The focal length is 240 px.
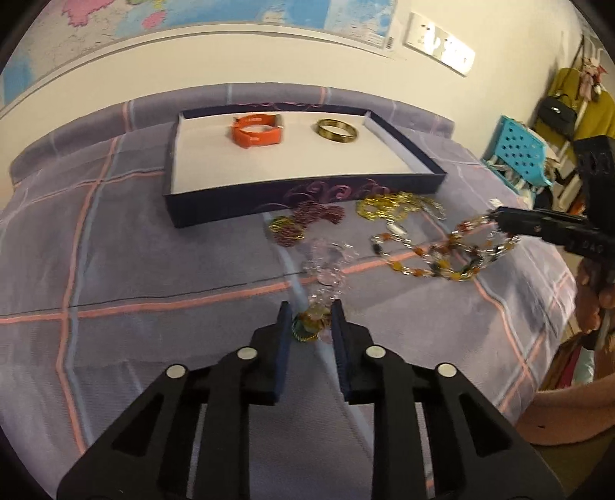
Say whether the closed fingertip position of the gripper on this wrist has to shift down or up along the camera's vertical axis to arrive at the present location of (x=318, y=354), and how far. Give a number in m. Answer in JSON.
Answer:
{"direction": "down", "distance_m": 0.026}

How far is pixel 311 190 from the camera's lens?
187 millimetres

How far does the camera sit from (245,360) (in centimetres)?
7.5

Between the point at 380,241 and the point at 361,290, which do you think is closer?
the point at 361,290

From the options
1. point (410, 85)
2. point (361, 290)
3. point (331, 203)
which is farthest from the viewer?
point (410, 85)

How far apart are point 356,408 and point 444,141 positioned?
1.750ft

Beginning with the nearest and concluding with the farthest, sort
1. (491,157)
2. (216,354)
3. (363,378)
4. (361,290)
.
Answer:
(363,378) → (216,354) → (361,290) → (491,157)

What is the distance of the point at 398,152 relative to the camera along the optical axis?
310 mm

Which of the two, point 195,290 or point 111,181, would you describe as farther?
point 111,181

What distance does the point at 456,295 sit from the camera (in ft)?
0.555

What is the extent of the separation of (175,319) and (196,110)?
0.859 feet

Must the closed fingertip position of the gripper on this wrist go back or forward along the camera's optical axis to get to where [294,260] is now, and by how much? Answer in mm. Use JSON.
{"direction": "forward", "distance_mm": 33}

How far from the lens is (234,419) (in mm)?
50

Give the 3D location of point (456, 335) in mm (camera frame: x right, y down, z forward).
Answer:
(110, 66, 144)

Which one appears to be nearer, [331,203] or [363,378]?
[363,378]

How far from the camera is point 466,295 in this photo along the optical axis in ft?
0.560

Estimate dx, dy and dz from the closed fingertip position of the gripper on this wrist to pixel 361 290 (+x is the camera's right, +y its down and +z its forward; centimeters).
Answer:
(3.6, -0.6, 2.8)

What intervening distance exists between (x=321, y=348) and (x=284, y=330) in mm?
42

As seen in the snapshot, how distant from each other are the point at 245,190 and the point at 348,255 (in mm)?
89

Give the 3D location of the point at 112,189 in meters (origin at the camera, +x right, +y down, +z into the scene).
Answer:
(-0.198, -0.059, 0.170)

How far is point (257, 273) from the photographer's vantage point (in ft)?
0.497

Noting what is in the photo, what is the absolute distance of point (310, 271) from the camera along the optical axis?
0.161 metres

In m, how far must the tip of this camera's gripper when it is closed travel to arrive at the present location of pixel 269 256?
0.051

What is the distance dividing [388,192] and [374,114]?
0.644ft

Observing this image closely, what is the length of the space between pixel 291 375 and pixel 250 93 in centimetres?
38.4

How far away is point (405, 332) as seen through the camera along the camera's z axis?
0.466 feet

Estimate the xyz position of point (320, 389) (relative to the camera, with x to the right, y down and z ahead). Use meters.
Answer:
(0.006, 0.077, 0.112)
